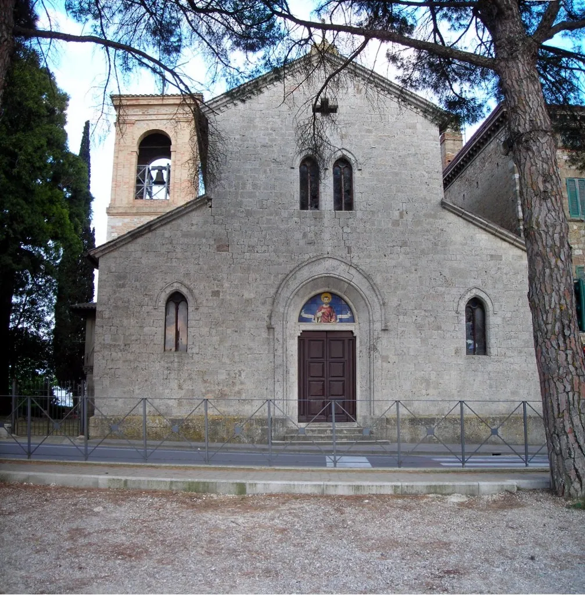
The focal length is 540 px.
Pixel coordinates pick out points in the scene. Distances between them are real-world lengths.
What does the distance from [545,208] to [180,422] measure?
29.2 feet

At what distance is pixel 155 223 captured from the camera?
43.4ft

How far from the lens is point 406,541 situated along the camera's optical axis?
599 cm

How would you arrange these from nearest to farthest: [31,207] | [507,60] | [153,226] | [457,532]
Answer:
[457,532] → [507,60] → [153,226] → [31,207]

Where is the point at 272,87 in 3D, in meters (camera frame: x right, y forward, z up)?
(-0.53, 14.29, 5.52)

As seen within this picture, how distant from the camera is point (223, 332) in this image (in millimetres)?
13078

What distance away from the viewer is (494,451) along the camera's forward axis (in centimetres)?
1184

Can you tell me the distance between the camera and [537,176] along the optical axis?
793 cm

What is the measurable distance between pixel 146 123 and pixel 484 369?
15.1 m

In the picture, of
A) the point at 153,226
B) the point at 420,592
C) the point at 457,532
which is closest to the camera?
the point at 420,592

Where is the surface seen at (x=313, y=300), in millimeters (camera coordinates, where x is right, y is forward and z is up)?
(552, 13953, -67)

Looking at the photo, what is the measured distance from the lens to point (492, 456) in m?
11.2

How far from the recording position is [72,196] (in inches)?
912

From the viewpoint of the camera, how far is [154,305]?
13.1 metres

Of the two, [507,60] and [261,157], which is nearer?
[507,60]

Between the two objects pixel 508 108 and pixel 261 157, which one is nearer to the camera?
pixel 508 108

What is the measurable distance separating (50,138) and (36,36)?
42.1 ft

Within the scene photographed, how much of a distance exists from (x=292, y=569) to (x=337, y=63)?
28.1ft

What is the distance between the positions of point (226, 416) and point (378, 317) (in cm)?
436

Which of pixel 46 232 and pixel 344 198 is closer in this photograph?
pixel 344 198

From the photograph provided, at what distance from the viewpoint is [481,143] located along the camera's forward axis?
18078 mm

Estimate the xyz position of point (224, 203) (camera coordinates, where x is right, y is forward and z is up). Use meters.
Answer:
(-1.70, 13.62, 2.35)

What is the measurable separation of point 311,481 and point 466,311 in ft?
25.1
